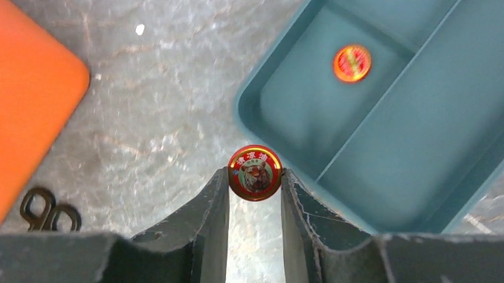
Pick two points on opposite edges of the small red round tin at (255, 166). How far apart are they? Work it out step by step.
Physical size ≈ 2.6 cm
Edges: (255, 145), (255, 201)
Apparent size = 201 - 145 = 56 px
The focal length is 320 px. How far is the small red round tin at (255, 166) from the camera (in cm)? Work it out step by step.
Depth = focal length * physical size / apparent size = 320 * 2.6 / 56 = 14.9 cm
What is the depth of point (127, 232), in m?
0.26
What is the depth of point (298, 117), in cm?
23.5
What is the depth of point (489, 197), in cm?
20.6
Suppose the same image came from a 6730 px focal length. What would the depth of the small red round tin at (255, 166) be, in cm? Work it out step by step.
Depth = focal length * physical size / apparent size = 6730 * 2.6 / 56 = 312.5 cm
